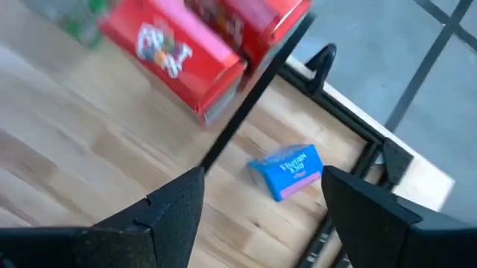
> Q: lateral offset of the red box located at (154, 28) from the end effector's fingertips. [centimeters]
Left: 5.7 cm.
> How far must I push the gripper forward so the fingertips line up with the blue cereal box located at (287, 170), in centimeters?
About 15.3 cm.
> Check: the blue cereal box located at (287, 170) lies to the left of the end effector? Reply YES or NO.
NO.
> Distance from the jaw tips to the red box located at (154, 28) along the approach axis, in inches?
About 1.7 in.
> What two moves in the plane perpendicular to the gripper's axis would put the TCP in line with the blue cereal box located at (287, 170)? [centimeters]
Right: 4.1 cm, then down: 8.4 cm.
